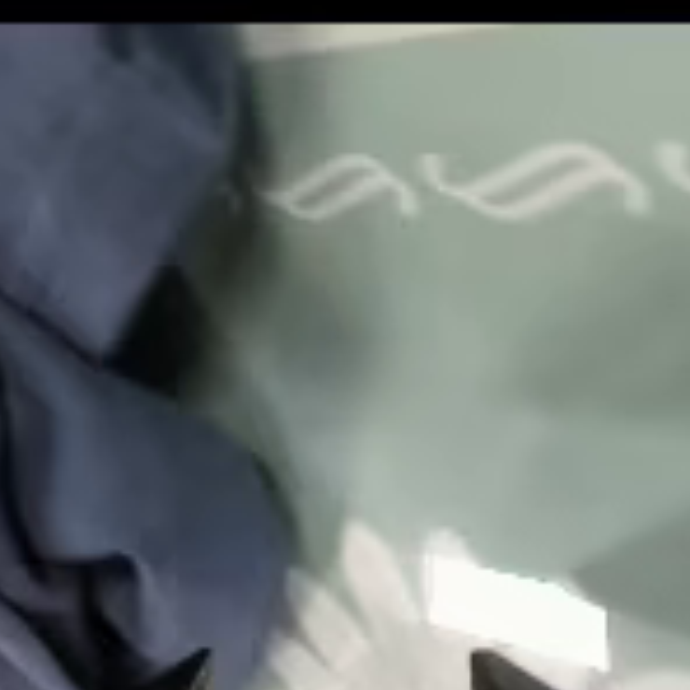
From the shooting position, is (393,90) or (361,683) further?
(361,683)

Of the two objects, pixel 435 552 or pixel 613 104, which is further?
pixel 435 552

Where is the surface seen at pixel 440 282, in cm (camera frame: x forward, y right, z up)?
(16.8, 1.5, 1.0)

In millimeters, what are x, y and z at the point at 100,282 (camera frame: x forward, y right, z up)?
(184, -42, 11)

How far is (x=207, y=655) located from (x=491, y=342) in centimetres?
7.6

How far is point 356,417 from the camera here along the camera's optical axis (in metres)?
0.189

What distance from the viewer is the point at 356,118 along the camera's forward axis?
16.8 centimetres

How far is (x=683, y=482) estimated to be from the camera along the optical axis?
15.1 cm

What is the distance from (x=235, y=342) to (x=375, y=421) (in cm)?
3.4

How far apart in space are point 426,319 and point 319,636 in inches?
3.22

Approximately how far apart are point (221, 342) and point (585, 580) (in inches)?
3.22

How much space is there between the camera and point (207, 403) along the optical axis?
21.5cm

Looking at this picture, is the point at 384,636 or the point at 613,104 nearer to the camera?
the point at 613,104

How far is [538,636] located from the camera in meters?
0.178

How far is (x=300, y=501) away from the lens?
0.679 ft

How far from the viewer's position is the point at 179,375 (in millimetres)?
217

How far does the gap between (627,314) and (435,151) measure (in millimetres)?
37

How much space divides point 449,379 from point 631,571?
0.041 m

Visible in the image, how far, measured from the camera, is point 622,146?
14.2cm

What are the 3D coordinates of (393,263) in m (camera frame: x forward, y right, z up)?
(0.173, 0.008, 0.013)

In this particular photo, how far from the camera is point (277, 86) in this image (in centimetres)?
17.6
